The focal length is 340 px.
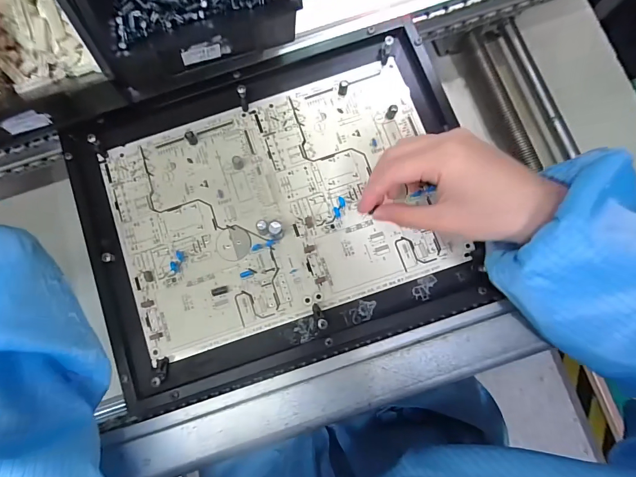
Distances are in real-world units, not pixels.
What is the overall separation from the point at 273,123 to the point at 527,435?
47.47 inches

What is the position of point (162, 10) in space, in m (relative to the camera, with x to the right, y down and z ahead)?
(-0.134, -0.193, 0.292)

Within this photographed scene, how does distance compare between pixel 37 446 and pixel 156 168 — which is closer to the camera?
pixel 37 446

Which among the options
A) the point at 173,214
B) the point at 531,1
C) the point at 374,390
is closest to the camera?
the point at 374,390

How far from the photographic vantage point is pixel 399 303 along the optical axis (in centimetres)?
28.9

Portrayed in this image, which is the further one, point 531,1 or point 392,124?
point 531,1

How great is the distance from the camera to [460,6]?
0.356m

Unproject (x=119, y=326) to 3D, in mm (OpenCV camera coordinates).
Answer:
(-165, 74, 266)

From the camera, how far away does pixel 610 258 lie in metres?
0.203

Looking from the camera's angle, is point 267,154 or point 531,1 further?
point 531,1

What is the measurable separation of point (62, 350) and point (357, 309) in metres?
0.211

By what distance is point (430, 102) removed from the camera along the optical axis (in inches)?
12.78

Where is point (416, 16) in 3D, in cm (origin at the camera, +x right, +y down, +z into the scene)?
(9.3, -21.3, 35.2)

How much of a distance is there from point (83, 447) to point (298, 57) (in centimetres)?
35.9

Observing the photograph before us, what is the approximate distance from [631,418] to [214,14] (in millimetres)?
506

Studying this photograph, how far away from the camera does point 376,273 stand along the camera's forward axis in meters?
0.293

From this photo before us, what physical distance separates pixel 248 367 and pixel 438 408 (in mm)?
254

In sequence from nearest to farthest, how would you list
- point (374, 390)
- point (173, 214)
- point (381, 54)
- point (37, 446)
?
1. point (37, 446)
2. point (374, 390)
3. point (173, 214)
4. point (381, 54)

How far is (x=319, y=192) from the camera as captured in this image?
30.5 cm

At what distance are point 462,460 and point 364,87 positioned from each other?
1.048 feet

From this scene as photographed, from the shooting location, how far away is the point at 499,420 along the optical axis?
43.5 cm

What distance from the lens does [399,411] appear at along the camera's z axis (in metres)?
0.404

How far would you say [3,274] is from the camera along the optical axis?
17.7cm
